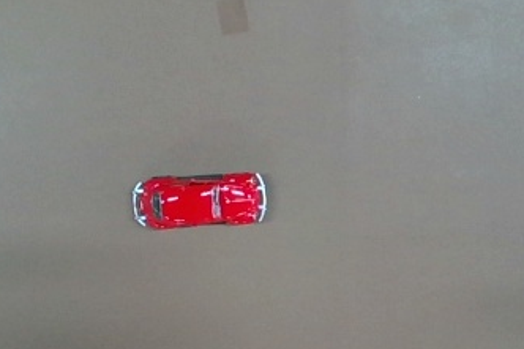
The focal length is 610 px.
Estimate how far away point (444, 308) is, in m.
0.572
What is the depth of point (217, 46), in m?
0.529
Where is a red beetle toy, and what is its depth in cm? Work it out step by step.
Position in the image: (198, 201)
Edge pixels: (132, 205), (265, 197)
Size in pixels = √((265 - 132)² + (205 - 197)²) = 133 px
Actual size ≈ 11.9 cm
Distance = focal length · actual size / size in pixels = 610 · 11.9 / 133 = 54.6 cm
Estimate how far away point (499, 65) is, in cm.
53.1
